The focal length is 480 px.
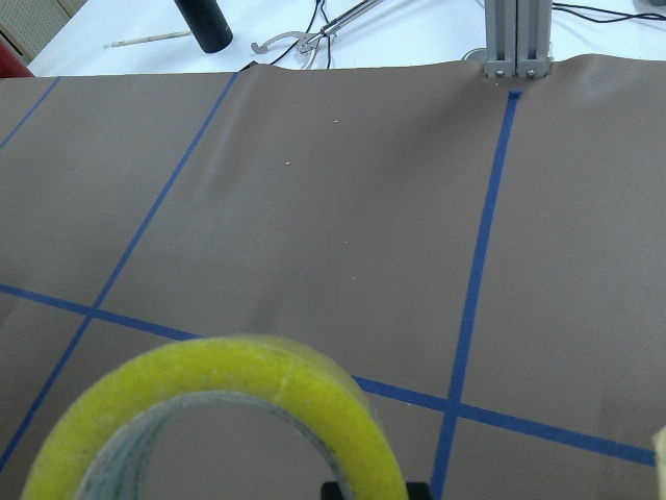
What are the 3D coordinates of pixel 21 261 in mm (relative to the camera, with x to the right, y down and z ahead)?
(-407, 18, 625)

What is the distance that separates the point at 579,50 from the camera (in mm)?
667

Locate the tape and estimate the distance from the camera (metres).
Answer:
[224, 417], 0.422 metres

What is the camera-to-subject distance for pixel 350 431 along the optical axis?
129 millimetres

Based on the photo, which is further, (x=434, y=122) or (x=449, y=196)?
(x=434, y=122)

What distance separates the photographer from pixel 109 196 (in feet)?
2.116

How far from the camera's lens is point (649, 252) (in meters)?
0.390

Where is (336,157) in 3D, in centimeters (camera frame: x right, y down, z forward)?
(0.4, -10.5, 55.7)

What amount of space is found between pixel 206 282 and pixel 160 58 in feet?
2.289

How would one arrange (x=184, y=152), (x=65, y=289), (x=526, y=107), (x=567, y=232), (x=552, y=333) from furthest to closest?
(x=184, y=152), (x=65, y=289), (x=526, y=107), (x=567, y=232), (x=552, y=333)

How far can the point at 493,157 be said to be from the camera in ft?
1.604

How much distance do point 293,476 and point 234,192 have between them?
329mm

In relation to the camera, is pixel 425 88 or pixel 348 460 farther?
pixel 425 88

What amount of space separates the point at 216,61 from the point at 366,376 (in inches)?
29.70

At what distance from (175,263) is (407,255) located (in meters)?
0.263

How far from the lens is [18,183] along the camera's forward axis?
73.1cm

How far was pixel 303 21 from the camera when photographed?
0.923m

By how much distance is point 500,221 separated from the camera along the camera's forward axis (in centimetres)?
44.7
